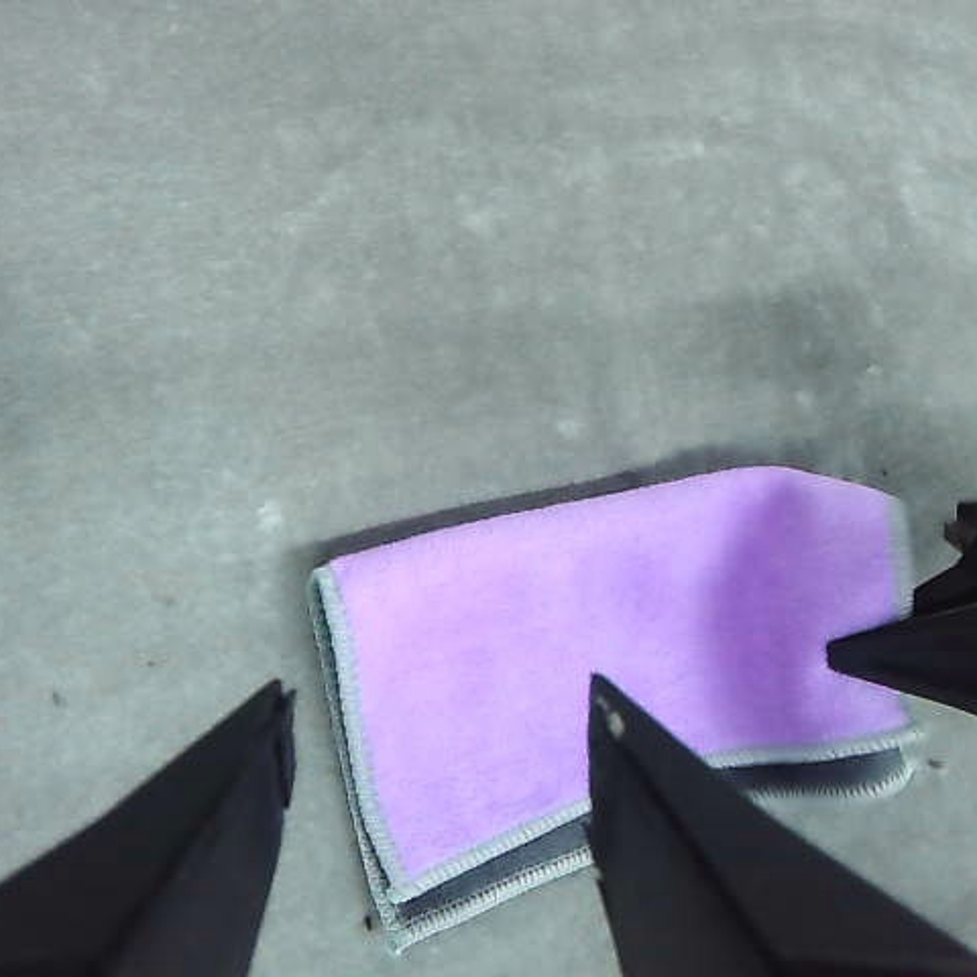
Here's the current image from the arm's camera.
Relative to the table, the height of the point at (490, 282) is 0 millimetres.
